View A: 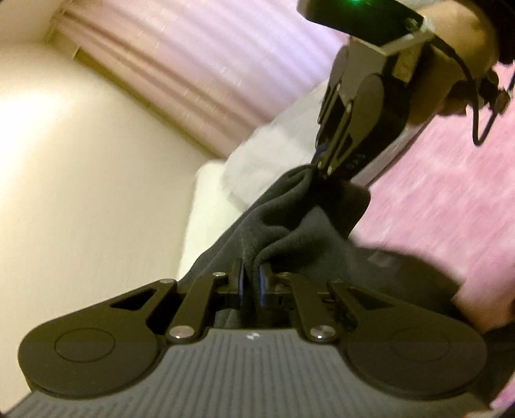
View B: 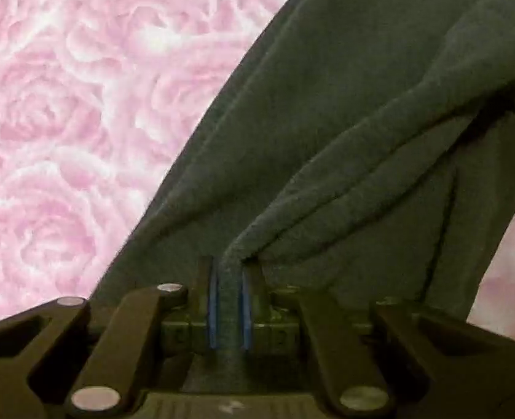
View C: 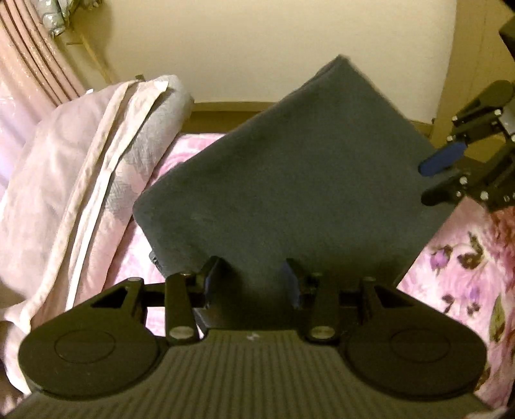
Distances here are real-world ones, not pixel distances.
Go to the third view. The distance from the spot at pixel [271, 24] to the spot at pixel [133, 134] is 95 cm.
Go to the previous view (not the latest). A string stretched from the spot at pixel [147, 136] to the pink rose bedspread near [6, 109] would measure 10 cm.
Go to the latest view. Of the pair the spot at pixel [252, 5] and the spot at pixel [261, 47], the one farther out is the spot at pixel [261, 47].
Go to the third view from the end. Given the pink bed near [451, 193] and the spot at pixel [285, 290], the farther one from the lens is the pink bed near [451, 193].
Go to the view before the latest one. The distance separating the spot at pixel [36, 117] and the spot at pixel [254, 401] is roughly 25 cm.
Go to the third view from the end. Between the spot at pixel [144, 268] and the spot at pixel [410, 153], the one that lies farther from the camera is the spot at pixel [144, 268].
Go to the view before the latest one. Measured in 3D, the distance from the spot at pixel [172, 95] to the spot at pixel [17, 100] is 10 cm.
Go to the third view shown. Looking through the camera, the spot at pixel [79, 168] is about 37 cm away.
